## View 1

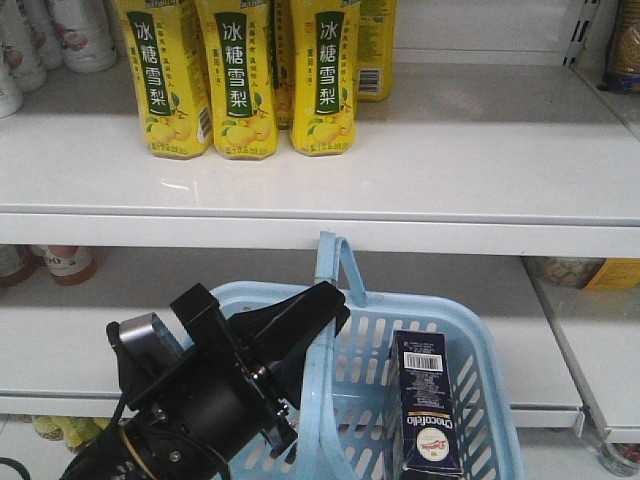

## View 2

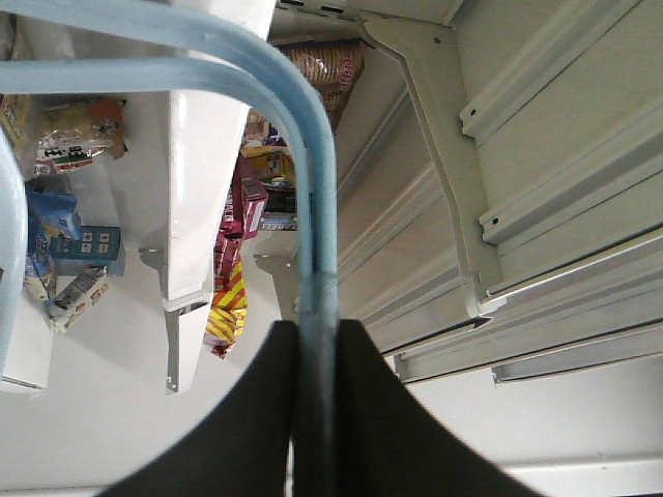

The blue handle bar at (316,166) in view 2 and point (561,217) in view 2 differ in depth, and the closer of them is the blue handle bar at (316,166) in view 2.
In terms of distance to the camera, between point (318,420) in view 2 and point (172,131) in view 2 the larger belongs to point (172,131) in view 2.
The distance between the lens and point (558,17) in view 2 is 39.8cm.
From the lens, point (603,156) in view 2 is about 36.4cm away.
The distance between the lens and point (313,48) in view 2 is 58.1cm.
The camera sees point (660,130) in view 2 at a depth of 31.7cm.
